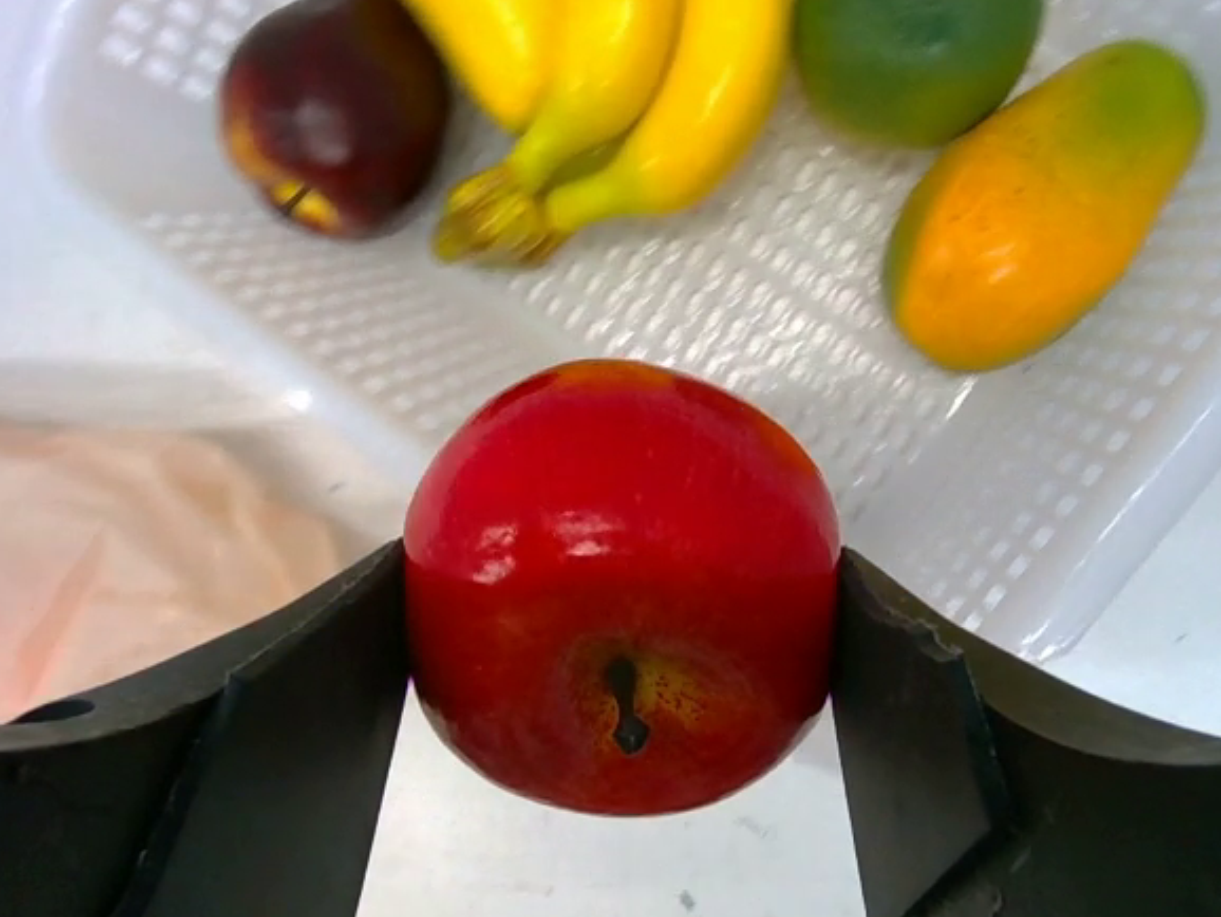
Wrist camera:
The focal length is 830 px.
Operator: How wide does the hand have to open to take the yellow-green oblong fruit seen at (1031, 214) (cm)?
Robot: About 6.0cm
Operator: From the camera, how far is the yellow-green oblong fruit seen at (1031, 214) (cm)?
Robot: About 23.6cm
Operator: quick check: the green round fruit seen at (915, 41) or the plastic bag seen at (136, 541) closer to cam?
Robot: The green round fruit
